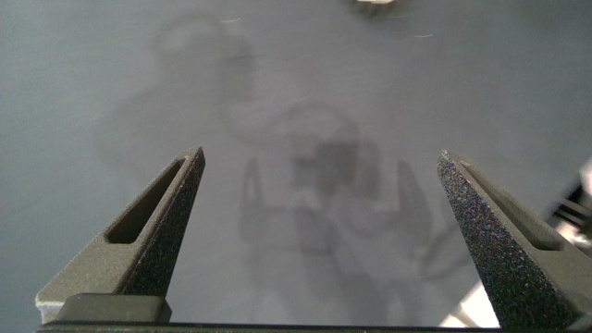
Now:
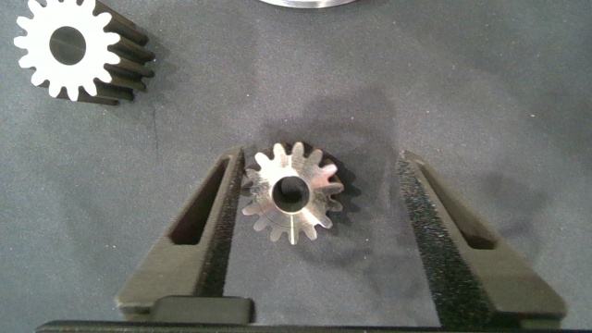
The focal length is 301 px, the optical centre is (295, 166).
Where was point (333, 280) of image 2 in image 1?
[393, 66]
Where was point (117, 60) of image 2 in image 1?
out of view
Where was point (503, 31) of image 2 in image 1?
out of view
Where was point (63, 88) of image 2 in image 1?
out of view
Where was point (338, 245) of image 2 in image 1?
[401, 39]
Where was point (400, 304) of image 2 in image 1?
[441, 94]
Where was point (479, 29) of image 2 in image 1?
out of view
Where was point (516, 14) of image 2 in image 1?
out of view
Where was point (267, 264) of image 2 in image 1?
[347, 46]
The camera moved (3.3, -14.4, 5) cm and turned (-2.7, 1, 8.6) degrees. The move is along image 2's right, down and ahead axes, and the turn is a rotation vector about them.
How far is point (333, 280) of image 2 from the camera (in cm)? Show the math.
Same point in image 1: (393, 66)
Lens distortion: small
Without the rotation = (393, 66) rotated by (2.7, -1, -8.6) degrees = (372, 37)
Disparity in y = 37 - 280 = -243 px
Pixels from centre = 37 - 166 = -129 px
Depth = (focal length · move down - pixels from centre · move ahead) / disparity = (301 · (-14.4) - (-129) · 5) / (-243) = (-4334.4 - (-645)) / (-243) = -3689.4 / (-243) = 15.2 cm
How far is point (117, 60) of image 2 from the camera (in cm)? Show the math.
Same point in image 1: out of view, so can't triangulate
Depth by eye ≈ 11.4 cm
